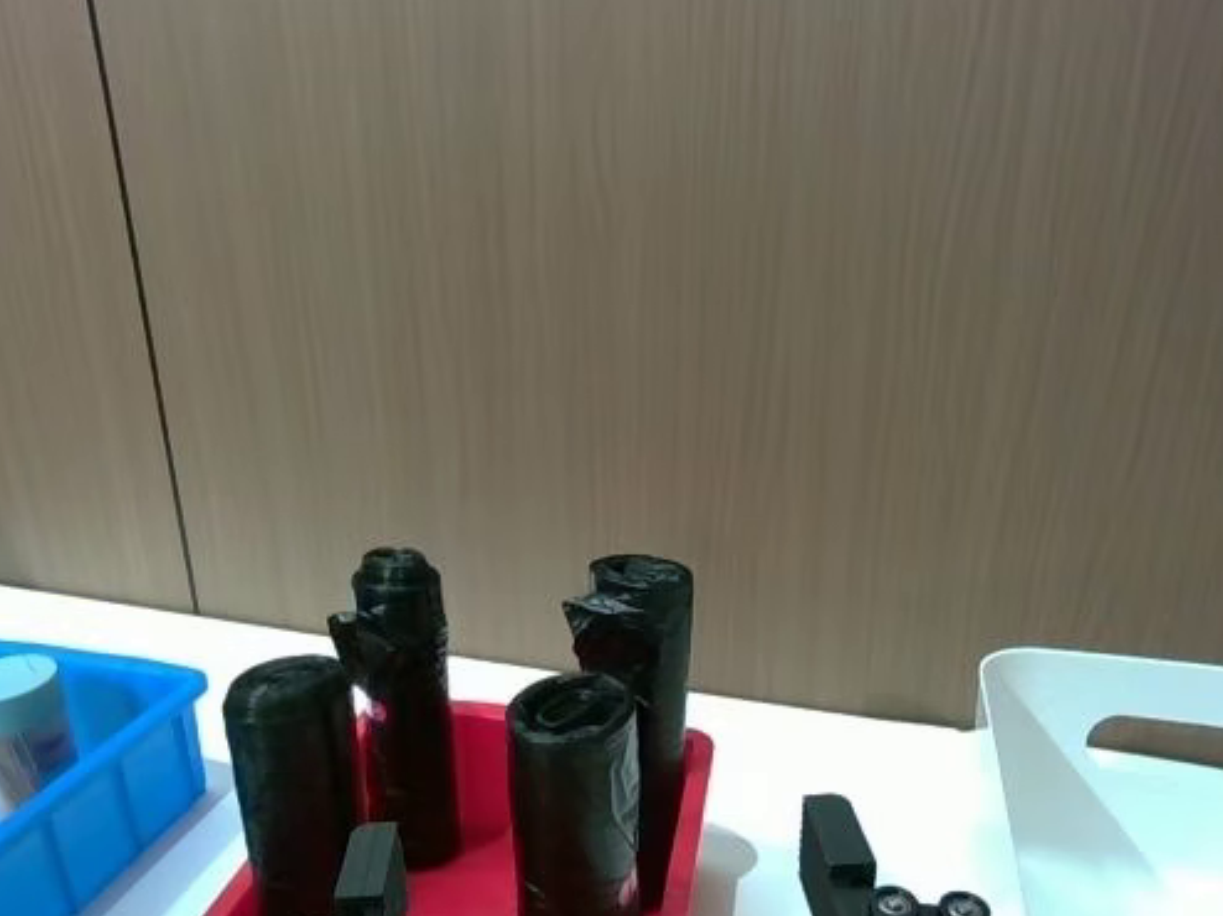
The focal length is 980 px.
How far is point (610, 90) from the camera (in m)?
0.535
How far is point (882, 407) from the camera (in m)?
0.550
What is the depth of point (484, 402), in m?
0.626
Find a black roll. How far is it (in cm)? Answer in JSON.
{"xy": [570, 721], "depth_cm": 31.9}
